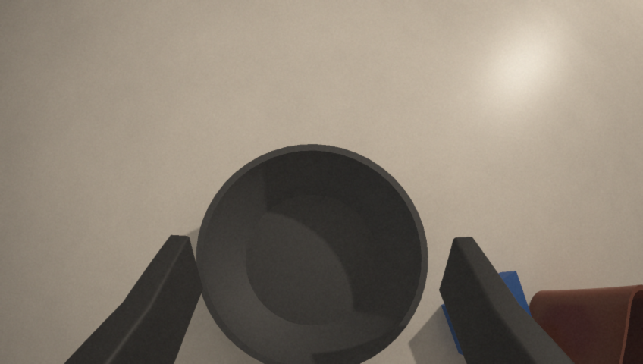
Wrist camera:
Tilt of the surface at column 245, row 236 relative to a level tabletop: 46°
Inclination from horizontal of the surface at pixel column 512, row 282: 0°
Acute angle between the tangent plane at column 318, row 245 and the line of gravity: 90°
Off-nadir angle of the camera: 17°
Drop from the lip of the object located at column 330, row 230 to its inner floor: 1.9cm
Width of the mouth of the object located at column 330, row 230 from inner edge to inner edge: 8.1cm
